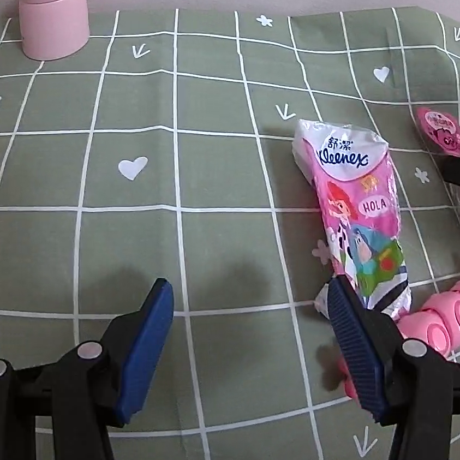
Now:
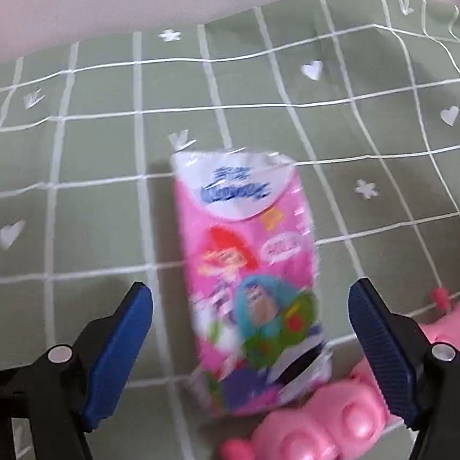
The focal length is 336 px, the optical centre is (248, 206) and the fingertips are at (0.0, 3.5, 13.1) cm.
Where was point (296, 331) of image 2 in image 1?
[387, 270]
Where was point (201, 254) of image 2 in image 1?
[327, 199]
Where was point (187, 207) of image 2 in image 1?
[315, 161]
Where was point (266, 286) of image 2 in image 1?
[363, 234]
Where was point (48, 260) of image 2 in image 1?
[174, 194]
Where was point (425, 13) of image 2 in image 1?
out of view
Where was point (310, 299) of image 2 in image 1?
[397, 247]
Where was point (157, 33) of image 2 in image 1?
[254, 16]
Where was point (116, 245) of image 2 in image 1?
[239, 189]
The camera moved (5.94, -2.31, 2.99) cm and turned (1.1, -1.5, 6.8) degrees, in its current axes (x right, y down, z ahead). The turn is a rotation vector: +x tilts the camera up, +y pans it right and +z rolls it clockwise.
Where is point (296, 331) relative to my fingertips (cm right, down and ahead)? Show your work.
Match in image 1: (387, 270)
Lens distortion: too large to triangulate
Depth ≈ 12.4 cm
Right of the camera ≈ 1.9 cm
Down from the camera ≈ 4.9 cm
Offset = (right, down, depth) - fingertips = (1.9, 4.9, 12.4) - (0.0, 3.5, 13.1) = (1.9, 1.4, -0.7) cm
Would the fingertips close on that exact spot? maybe
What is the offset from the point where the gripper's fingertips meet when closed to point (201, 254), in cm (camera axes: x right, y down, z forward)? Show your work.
Match in image 1: (327, 199)
Lens distortion: small
Corrected for the turn = (327, 199) rotated by (-1.1, 1.5, -6.8) degrees = (335, 196)
Shift in x = 335 - 201 = 134 px
Pixels from centre = 335 - 248 = 87 px
Depth = (focal length * move right - pixels from centre * move ahead) / shift = (336 * 5.94 - 87 * 2.99) / 134 = (1995.84 - 260.13) / 134 = 1735.71 / 134 = 13.0 cm
Right of the camera = (x - centre x) * depth / focal length = (201 - 248) * 13.0 / 336 = -1.8 cm
Down from the camera = (y - centre y) * depth / focal length = (254 - 206) * 13.0 / 336 = 1.9 cm
Offset = (right, down, depth) - fingertips = (-1.8, 1.9, 13.0) - (0.0, 3.5, 13.1) = (-1.8, -1.6, -0.1) cm
Would the fingertips close on that exact spot? maybe
